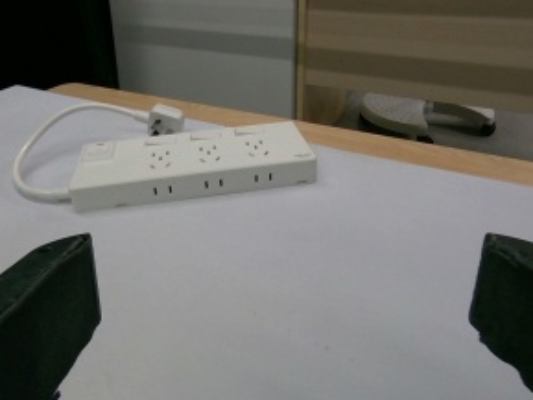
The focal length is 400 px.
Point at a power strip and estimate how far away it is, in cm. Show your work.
Location: (227, 161)
Edges: (72, 179), (310, 150)
Apparent size = √((310 - 72)² + (179 - 150)²) = 240 px
Actual size ≈ 20.9 cm
Depth = focal length · actual size / apparent size = 400 · 20.9 / 240 = 34.8 cm
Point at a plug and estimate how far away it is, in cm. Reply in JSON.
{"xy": [166, 117], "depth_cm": 42.1}
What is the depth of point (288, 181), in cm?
35.9
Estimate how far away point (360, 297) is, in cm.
25.0
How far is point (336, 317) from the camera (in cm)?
23.7
